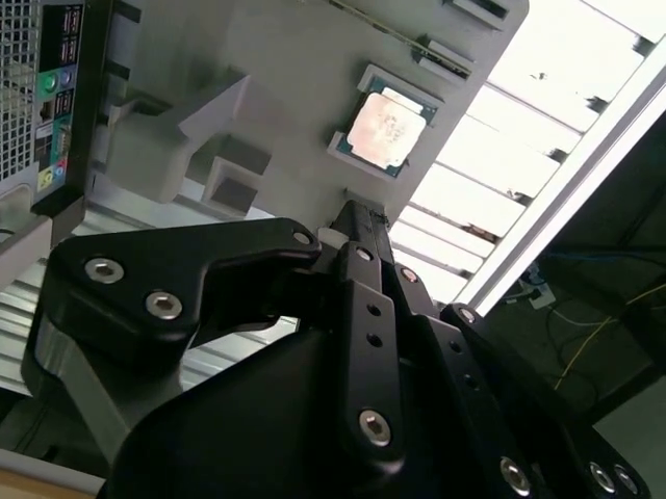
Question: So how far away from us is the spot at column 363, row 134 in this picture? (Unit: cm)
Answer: 27.8 centimetres

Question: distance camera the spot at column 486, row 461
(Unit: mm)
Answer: 65 millimetres

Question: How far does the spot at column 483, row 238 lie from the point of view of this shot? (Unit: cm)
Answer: 34.1 centimetres

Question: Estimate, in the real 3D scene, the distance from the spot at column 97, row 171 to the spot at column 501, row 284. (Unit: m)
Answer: 0.350 metres

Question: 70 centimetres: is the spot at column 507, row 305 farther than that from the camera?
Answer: yes

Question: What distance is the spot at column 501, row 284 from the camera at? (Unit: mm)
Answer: 361 millimetres

